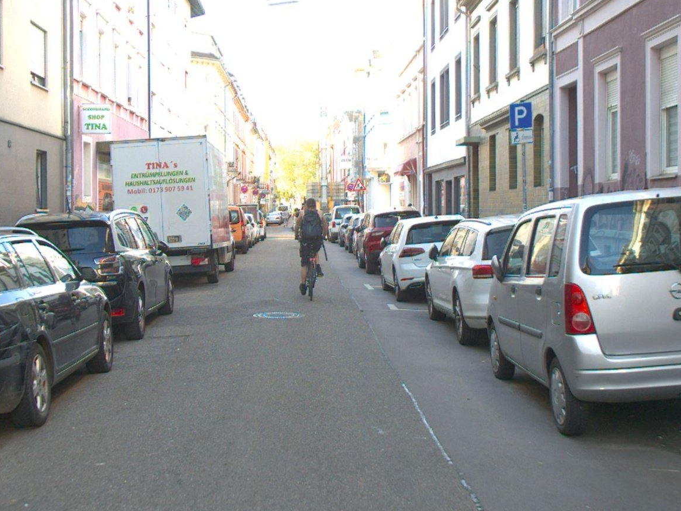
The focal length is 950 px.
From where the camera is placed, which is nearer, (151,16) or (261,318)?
(261,318)

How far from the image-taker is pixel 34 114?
22052 mm

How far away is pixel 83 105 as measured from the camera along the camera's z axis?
26.2m

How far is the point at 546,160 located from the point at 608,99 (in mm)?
4238

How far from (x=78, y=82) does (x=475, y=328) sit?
18.4 metres

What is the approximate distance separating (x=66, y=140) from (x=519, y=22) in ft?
40.1

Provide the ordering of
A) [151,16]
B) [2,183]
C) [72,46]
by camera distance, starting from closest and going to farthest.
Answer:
1. [2,183]
2. [72,46]
3. [151,16]

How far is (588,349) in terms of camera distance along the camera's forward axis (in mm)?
6588

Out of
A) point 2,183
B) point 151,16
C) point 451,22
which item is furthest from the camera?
point 151,16

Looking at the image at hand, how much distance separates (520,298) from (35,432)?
4.06 m

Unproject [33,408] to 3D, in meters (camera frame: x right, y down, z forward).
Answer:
(-2.24, 1.06, 6.92)

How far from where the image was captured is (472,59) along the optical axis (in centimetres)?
3151

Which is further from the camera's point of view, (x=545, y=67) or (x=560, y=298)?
(x=545, y=67)

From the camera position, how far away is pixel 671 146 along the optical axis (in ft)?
50.1

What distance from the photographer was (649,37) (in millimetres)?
15320

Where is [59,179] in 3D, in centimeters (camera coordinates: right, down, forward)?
(-726, -186, 2431)

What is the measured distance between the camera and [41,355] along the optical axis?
7.10 metres

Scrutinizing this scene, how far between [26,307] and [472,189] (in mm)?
25378

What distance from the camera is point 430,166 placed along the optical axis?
40.3 m

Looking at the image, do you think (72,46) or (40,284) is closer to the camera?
(40,284)

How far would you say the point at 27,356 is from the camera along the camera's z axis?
22.5ft

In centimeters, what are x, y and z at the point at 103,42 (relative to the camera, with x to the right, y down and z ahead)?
(-765, -655, 3022)

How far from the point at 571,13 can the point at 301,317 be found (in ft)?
35.0
